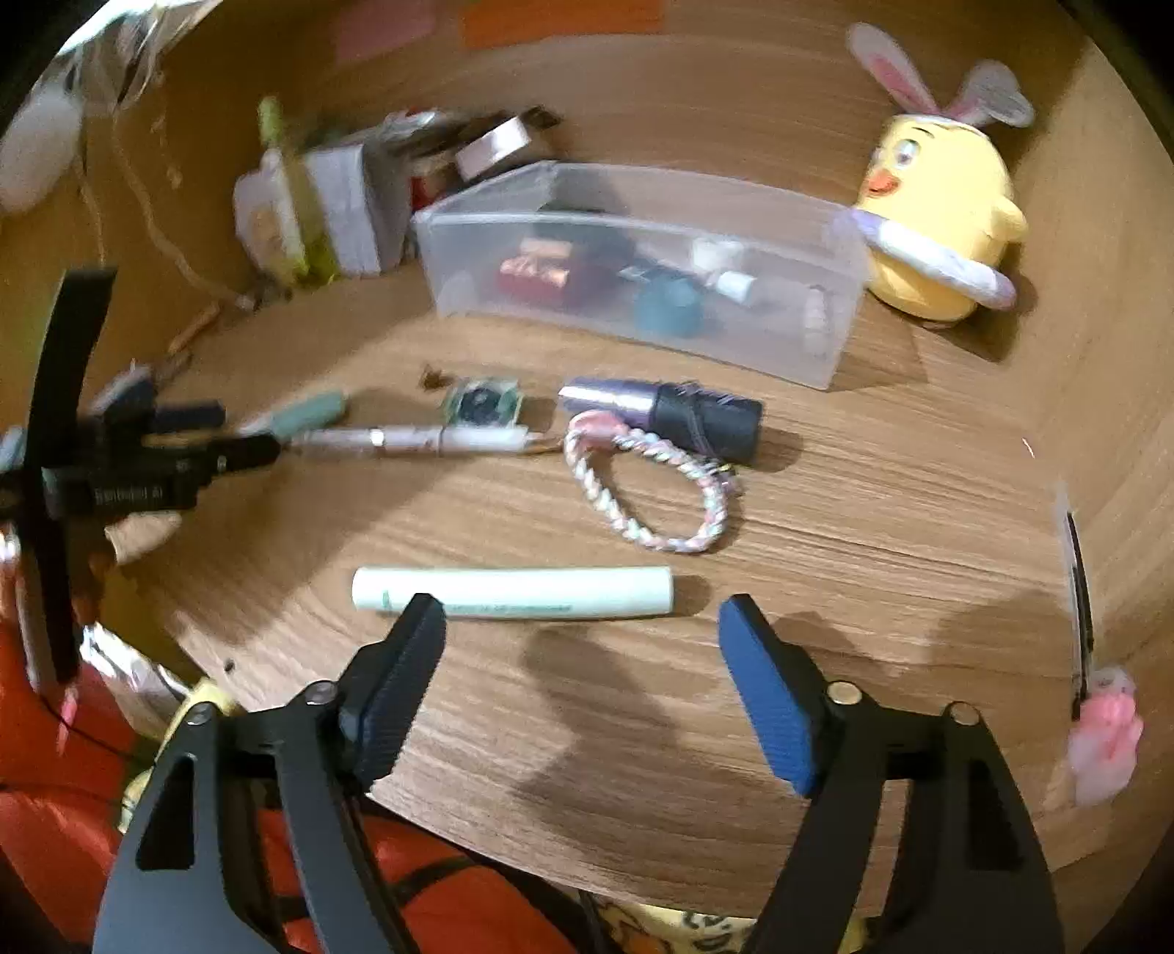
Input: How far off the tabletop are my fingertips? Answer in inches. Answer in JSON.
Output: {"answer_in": 0.7}
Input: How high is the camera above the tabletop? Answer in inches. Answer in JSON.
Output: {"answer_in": 5.5}
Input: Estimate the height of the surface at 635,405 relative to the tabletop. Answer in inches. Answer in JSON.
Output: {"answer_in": 0.7}
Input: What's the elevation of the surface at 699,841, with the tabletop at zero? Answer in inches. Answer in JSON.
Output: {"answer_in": 0.0}
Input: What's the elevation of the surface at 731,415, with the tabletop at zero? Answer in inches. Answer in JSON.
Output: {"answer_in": 1.0}
